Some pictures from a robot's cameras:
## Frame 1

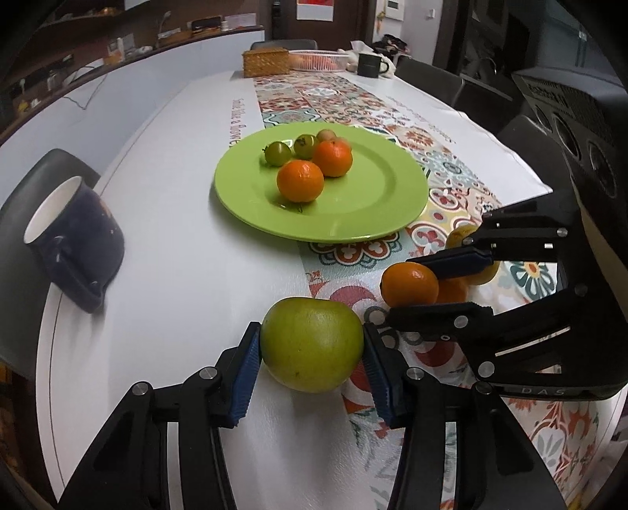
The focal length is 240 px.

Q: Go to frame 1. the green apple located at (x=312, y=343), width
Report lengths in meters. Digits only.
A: 0.046
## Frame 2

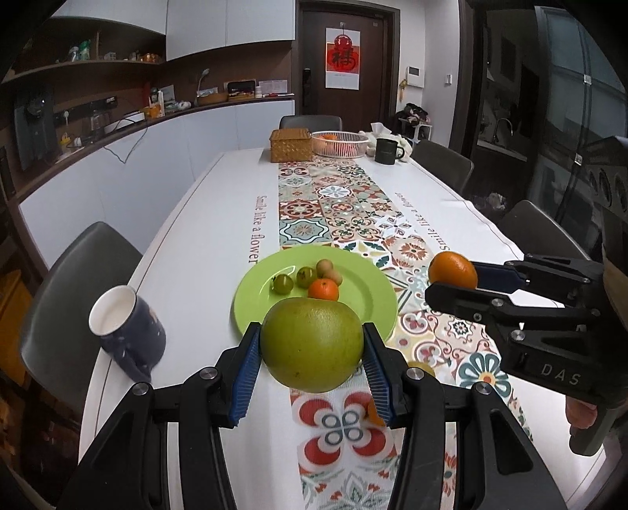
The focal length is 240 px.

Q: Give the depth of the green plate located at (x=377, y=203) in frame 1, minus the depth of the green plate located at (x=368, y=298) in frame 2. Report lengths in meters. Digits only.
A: -0.116
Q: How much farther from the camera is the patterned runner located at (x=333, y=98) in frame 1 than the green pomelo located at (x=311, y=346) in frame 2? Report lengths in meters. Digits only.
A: 0.343
